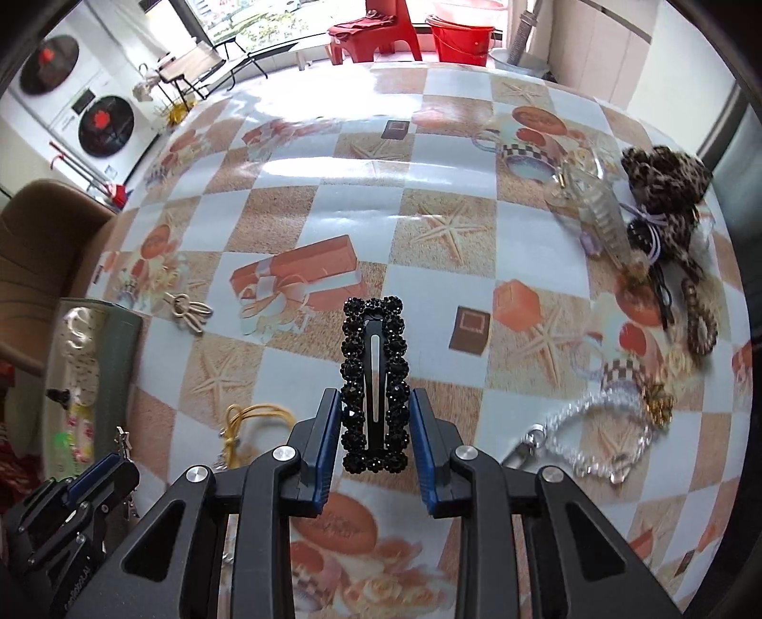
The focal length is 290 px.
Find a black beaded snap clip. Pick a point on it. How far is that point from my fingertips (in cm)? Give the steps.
Where the fingertips would meet: pixel (376, 405), depth ≈ 12.9 cm
Black beaded snap clip: pixel (374, 452), depth ≈ 11.5 cm
Ahead = object depth - fingertip depth = 11.5 - 12.9 = -1.4 cm
Right of the fingertips ≈ -0.1 cm
Down from the fingertips ≈ 1.7 cm
Straight-line distance = √(ahead² + right² + down²) = √((-1.4)² + (-0.1)² + 1.7²) = 2.2 cm
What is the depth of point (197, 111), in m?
0.306
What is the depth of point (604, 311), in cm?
14.2
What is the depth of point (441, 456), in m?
0.077
